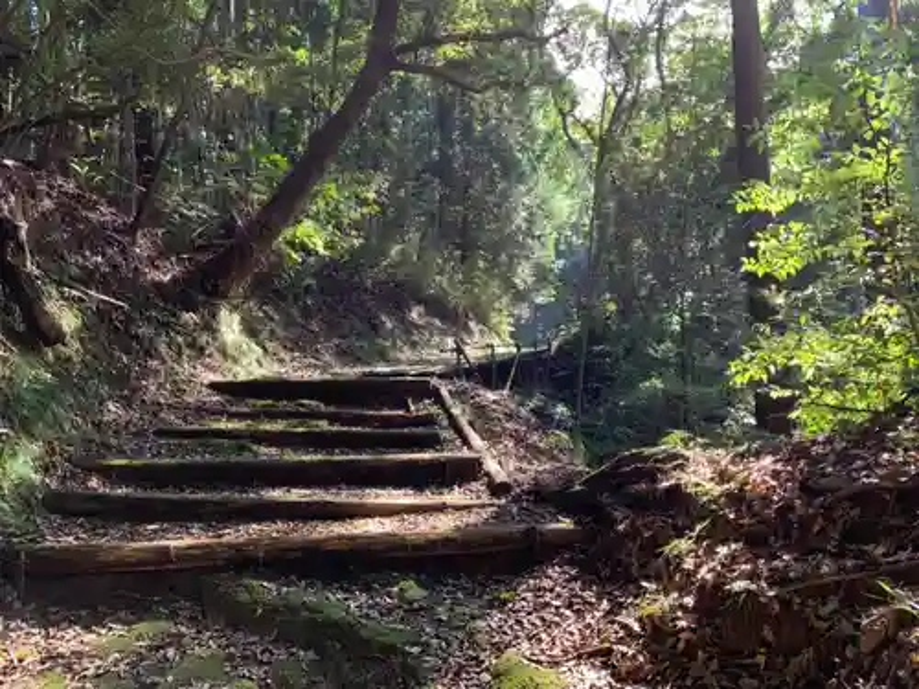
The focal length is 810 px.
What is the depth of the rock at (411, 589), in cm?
437.7
